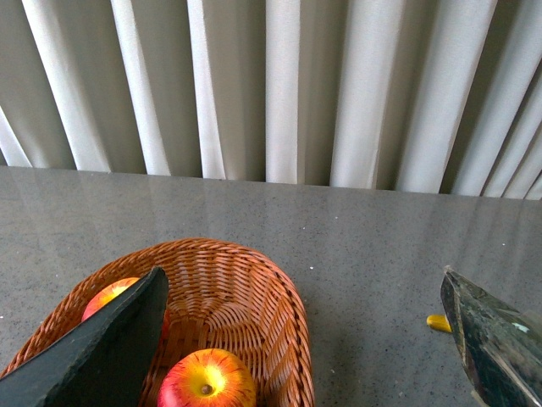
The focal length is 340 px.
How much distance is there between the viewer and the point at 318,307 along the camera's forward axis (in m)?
0.408

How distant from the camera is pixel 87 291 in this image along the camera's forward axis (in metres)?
0.340

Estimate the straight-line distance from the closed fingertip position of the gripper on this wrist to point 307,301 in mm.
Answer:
331

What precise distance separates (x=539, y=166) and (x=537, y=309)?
1.003ft

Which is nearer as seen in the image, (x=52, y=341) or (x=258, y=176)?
(x=52, y=341)

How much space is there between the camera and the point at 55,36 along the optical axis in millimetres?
558

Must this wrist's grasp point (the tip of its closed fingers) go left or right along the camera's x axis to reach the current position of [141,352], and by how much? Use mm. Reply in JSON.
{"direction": "left", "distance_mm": 41}

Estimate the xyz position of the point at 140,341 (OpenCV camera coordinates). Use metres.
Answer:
(-0.032, 0.033, 0.083)

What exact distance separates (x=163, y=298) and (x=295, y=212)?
49.8cm

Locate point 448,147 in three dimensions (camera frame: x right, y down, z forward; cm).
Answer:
(31.6, -10.9, 59.7)

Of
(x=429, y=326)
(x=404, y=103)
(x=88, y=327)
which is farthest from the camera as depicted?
(x=404, y=103)

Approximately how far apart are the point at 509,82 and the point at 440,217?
0.774 ft

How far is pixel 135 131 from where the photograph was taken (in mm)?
696

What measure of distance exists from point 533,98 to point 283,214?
17.37 inches

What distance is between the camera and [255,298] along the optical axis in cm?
37.3

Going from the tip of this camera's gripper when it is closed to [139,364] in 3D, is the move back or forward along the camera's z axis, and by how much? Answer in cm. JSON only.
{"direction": "back", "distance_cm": 1.8}

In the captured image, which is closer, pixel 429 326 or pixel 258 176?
pixel 429 326

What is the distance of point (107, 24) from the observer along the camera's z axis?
585mm

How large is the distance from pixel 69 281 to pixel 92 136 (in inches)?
13.12

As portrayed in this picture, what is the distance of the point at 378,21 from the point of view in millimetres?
503

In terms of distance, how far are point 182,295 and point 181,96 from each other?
0.400m

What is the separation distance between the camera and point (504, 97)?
1.779ft

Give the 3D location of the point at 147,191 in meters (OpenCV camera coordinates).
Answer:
(-0.235, -0.033, 0.645)

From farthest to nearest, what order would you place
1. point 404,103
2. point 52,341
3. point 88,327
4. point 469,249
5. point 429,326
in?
point 404,103 > point 469,249 > point 429,326 > point 52,341 > point 88,327

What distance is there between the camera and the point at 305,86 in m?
0.573

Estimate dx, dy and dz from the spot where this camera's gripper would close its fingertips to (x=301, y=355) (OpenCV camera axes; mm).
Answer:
(16, 97, 169)

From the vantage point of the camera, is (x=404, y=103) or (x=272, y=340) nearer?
(x=272, y=340)
